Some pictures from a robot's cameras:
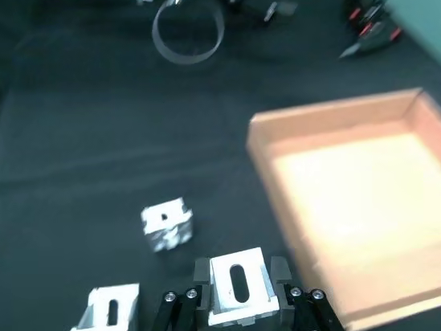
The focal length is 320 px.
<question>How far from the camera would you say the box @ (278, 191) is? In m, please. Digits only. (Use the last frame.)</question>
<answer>0.278</answer>
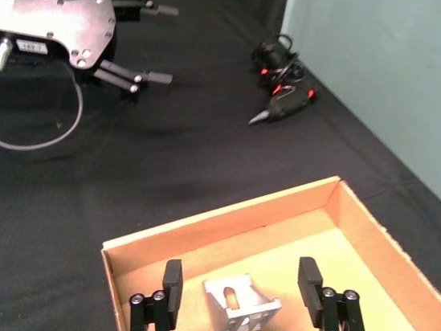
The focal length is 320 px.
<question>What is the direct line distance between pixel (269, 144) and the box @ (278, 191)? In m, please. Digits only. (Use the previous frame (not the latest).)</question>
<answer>0.081</answer>
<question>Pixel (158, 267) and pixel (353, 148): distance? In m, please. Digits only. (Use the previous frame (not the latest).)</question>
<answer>0.241</answer>
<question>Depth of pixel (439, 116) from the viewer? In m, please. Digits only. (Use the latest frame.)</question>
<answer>0.587</answer>
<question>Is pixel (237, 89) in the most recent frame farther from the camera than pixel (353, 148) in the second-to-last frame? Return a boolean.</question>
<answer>True</answer>
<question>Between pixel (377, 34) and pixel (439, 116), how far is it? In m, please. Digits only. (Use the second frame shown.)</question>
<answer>0.223</answer>
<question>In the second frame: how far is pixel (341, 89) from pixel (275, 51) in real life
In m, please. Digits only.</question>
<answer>0.463</answer>
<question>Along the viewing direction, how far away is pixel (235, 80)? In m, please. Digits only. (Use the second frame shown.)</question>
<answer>0.434</answer>
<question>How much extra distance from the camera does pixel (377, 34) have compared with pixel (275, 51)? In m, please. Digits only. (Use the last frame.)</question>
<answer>0.260</answer>
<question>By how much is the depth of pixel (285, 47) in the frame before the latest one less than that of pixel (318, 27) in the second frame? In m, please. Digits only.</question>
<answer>0.387</answer>
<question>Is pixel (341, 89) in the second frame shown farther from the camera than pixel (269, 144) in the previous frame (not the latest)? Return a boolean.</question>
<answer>True</answer>
